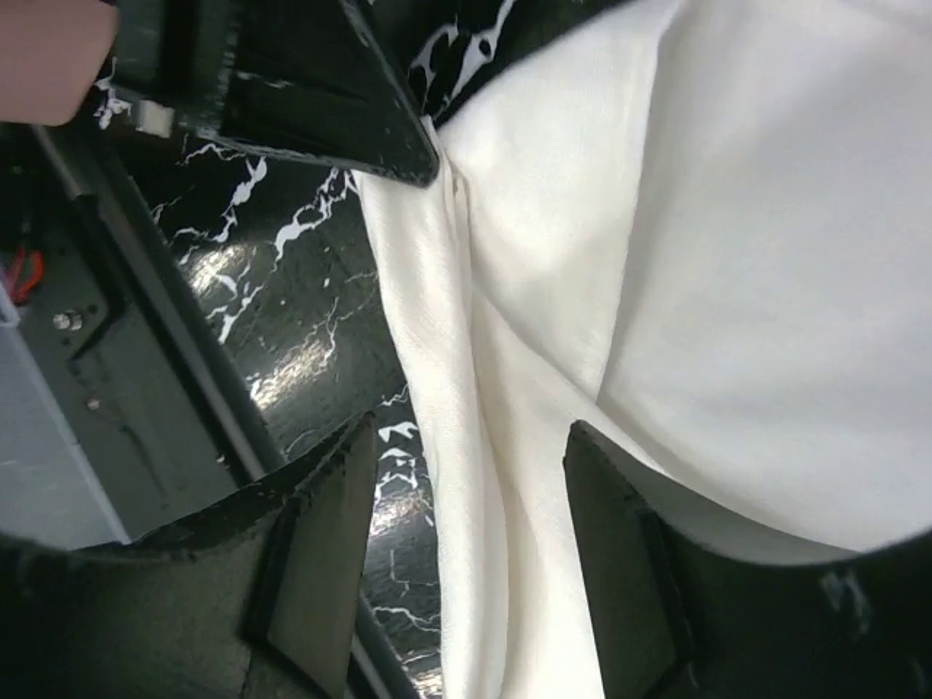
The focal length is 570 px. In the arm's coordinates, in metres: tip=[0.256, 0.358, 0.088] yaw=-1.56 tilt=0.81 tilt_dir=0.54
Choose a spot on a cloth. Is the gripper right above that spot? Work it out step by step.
Cloth: pixel (664, 246)
Where the gripper would land: (569, 368)
Error right in the picture ≈ 0.032 m
Error up in the picture ≈ 0.046 m
Picture right, in the arm's axes = (cos(yaw), sin(yaw)) = (cos(-1.56), sin(-1.56)) = (0.011, -1.000)
Picture up, in the arm's axes = (-sin(yaw), cos(yaw)) = (1.000, 0.011)
Move = error right × picture right + error up × picture up = 0.032 × (0.011, -1.000) + 0.046 × (1.000, 0.011) = (0.046, -0.031) m
Goal = tip + move = (0.256, 0.358) + (0.046, -0.031) = (0.302, 0.327) m
Length of the move = √(0.046² + (-0.031)²) = 0.055 m
Lined up (within 0.02 m)? 0.055 ≥ 0.02, so no
